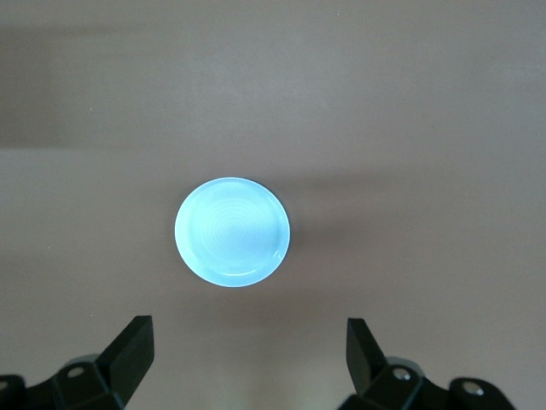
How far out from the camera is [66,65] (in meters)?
0.489

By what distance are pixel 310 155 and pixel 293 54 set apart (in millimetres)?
152

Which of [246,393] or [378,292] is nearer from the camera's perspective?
[378,292]

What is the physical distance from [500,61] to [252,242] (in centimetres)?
47.0

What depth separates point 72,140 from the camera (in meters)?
0.512

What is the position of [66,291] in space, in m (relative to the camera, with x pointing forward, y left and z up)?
(0.565, 0.360, -0.147)

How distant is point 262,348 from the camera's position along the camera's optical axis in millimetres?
590

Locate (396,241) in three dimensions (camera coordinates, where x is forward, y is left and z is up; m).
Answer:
(0.549, -0.202, -0.058)

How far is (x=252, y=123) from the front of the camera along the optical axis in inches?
20.02

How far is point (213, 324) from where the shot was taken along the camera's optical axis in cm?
58.0

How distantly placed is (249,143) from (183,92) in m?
0.124

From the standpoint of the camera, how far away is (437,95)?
500 mm

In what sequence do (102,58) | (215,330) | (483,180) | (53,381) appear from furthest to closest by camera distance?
1. (215,330)
2. (483,180)
3. (102,58)
4. (53,381)

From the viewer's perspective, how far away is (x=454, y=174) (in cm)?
52.6

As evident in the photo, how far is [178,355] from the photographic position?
0.593 m

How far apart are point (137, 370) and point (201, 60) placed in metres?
0.456

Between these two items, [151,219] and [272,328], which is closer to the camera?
[151,219]

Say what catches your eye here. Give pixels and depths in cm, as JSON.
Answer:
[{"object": "pale-blue plate", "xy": [232, 231], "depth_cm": 54.1}]
